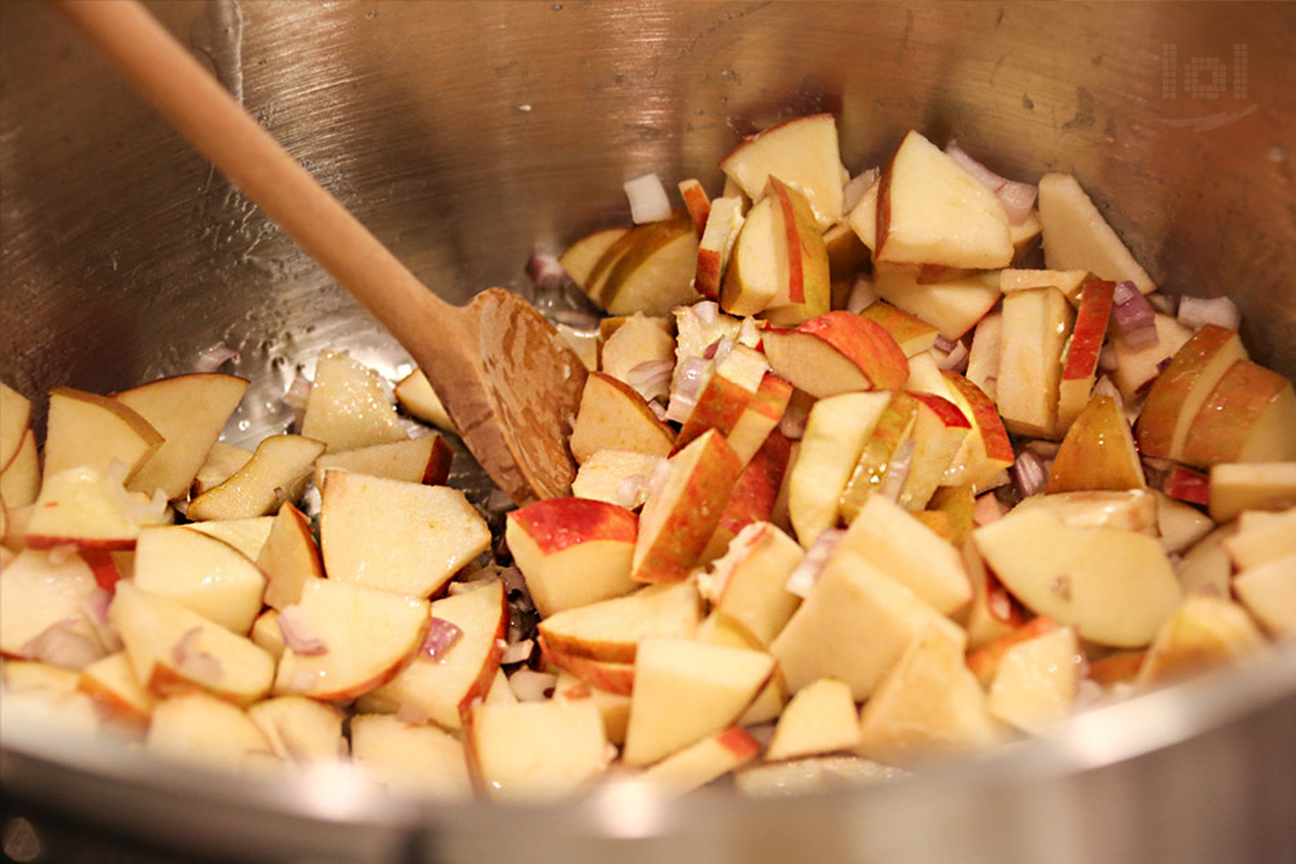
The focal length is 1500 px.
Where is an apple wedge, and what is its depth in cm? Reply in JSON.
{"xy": [397, 533], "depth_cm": 30.9}
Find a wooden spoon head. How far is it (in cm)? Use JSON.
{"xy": [516, 396], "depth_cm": 33.1}
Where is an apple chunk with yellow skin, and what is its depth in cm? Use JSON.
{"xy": [1082, 574], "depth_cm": 27.4}
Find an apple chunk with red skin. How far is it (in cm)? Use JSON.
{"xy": [836, 355], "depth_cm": 30.4}
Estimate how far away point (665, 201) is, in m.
0.368
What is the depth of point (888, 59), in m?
0.341
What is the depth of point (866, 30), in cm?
33.8
